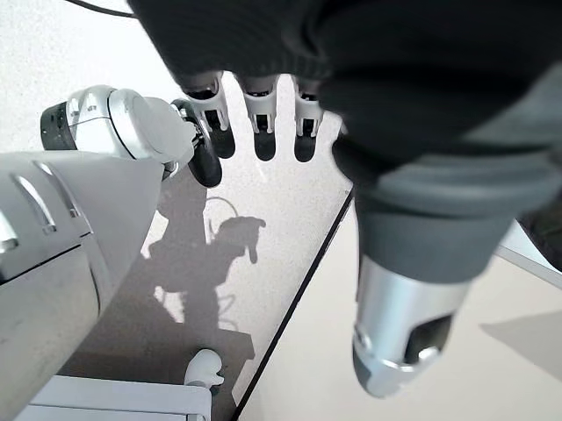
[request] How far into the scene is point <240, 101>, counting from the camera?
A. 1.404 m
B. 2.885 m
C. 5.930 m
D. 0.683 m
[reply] D. 0.683 m
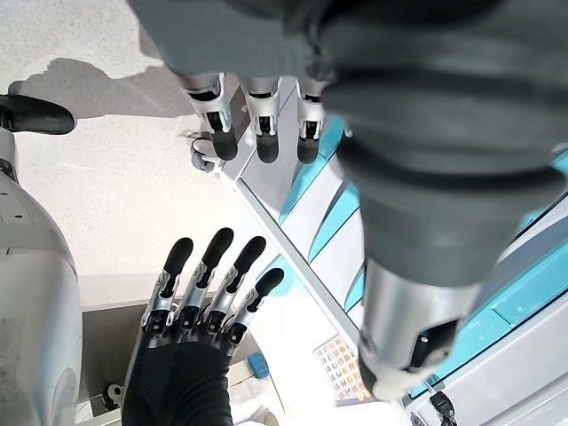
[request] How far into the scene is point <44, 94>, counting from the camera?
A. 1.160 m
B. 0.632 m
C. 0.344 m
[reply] B. 0.632 m
